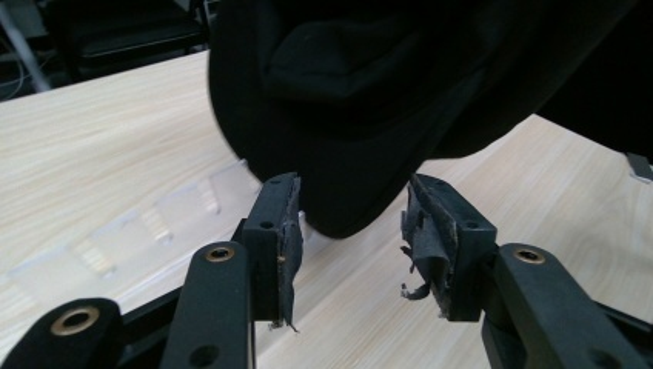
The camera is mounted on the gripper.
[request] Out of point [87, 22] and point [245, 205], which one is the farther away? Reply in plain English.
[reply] Point [87, 22], I'd say.
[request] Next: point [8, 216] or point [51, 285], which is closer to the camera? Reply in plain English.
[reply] Point [51, 285] is nearer.
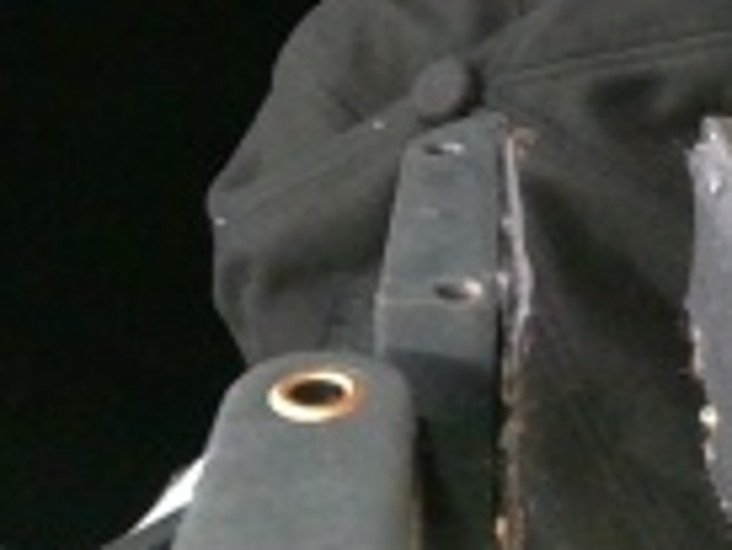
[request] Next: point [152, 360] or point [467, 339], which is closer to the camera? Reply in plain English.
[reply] Point [467, 339] is nearer.
